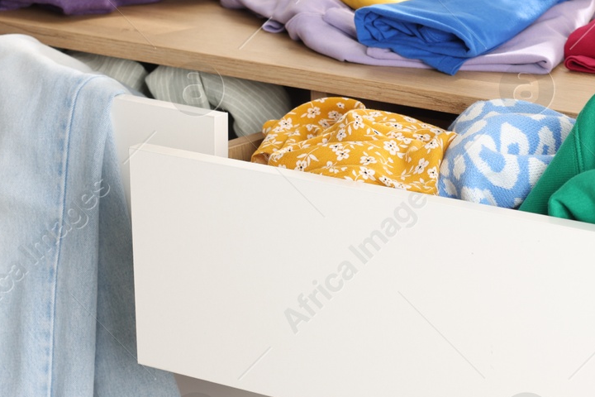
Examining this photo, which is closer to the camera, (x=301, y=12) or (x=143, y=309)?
(x=143, y=309)

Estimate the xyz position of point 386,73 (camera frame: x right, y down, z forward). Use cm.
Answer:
(9, -13, 138)

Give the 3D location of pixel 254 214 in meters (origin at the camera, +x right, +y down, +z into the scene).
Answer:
(-0.03, 0.01, 1.08)

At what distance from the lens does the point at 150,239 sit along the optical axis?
115 cm

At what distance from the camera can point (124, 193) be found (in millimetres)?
1303

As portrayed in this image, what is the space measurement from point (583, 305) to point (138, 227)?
404 millimetres

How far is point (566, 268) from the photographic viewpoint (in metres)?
0.94

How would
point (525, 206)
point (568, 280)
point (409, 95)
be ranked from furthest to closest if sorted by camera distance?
point (409, 95)
point (525, 206)
point (568, 280)

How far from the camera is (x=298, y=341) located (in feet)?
3.54

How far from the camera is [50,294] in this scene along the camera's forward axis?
1.30 metres

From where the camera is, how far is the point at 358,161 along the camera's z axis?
1204 mm

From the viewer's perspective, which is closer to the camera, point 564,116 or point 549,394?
point 549,394

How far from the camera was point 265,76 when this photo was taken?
1418 mm

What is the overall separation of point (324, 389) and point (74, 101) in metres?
0.39

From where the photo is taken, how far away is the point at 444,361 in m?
1.01

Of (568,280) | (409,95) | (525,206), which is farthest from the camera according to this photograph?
(409,95)

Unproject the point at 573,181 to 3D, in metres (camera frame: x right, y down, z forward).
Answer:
(0.21, -0.01, 1.03)

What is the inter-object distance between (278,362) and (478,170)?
237 millimetres

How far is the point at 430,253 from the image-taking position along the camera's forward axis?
1.00m

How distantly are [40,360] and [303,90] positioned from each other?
1.43ft

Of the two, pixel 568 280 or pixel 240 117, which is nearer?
pixel 568 280

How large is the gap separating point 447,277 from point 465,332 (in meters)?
0.04

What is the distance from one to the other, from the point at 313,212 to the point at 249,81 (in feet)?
1.54
